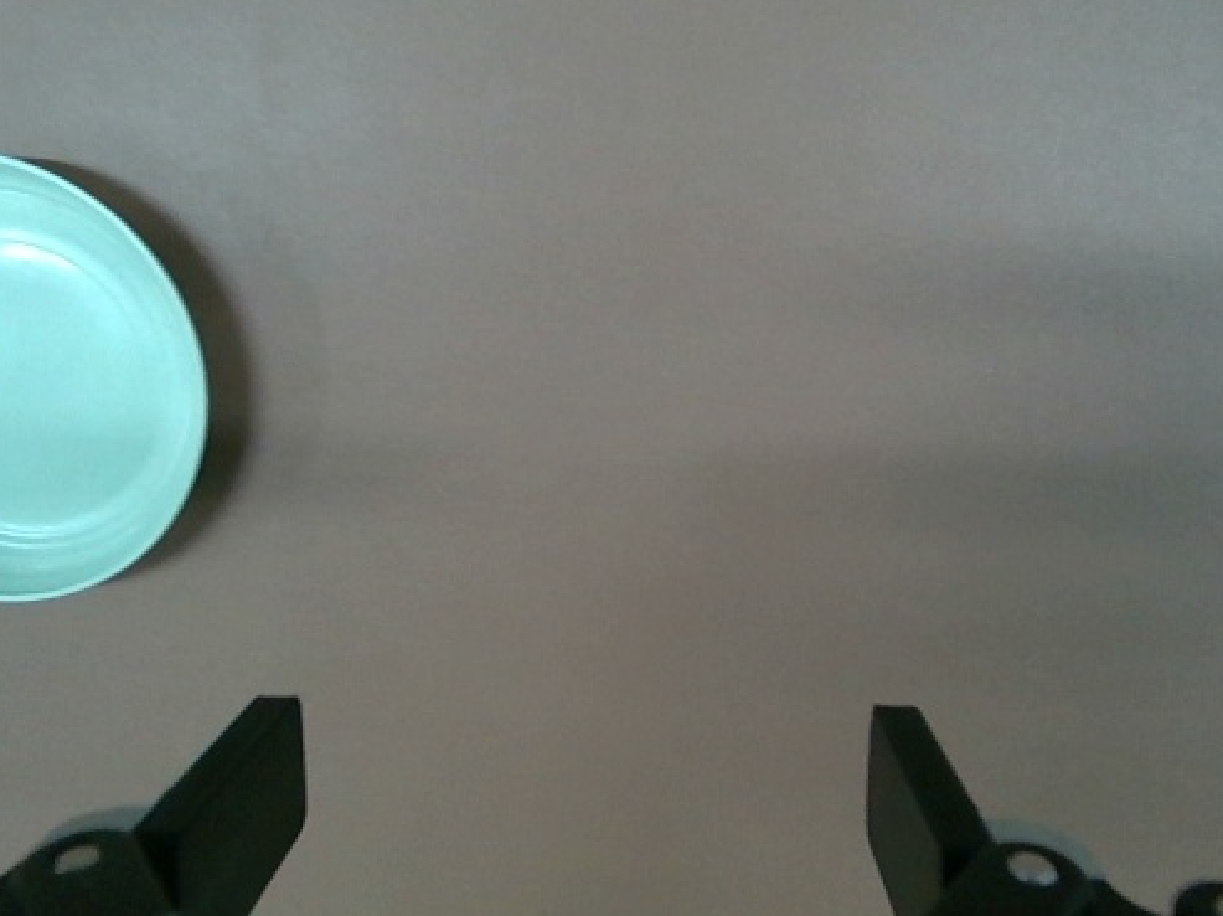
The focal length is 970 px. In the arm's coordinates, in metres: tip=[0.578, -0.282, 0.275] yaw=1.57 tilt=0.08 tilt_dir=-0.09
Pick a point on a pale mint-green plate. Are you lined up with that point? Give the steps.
Pale mint-green plate: at (26, 366)
Where the gripper would land: (629, 432)
Error right in the image ≈ -0.272 m
Error up in the image ≈ 0.035 m
Image right, in the arm's axes = (cos(yaw), sin(yaw)) = (cos(1.57), sin(1.57)) = (0.001, 1.000)
Image up, in the arm's axes = (-sin(yaw), cos(yaw)) = (-1.000, 0.001)
Move = error right × image right + error up × image up = -0.272 × (0.001, 1.000) + 0.035 × (-1.000, 0.001) = (-0.035, -0.272) m
Goal = tip + move = (0.578, -0.282) + (-0.035, -0.272) = (0.543, -0.554) m
Length of the move = √((-0.035)² + (-0.272)²) = 0.274 m
Lined up (within 0.02 m)? 0.274 ≥ 0.02, so no
